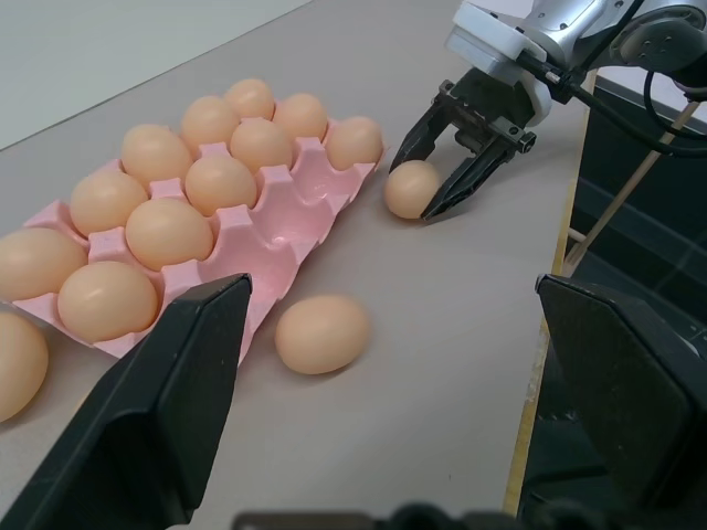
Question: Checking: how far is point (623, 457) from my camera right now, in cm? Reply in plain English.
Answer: Along the camera's viewing axis, point (623, 457) is 7.1 cm out.

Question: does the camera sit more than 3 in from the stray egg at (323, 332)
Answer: yes

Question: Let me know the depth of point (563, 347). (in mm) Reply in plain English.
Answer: Along the camera's viewing axis, point (563, 347) is 92 mm out.

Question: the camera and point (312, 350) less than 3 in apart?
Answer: no

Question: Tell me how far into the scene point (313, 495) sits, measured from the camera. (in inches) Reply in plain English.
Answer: From the viewpoint of this photo, point (313, 495) is 7.0 in away.

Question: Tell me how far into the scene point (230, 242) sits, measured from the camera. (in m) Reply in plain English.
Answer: In camera coordinates, point (230, 242) has a depth of 0.225 m.

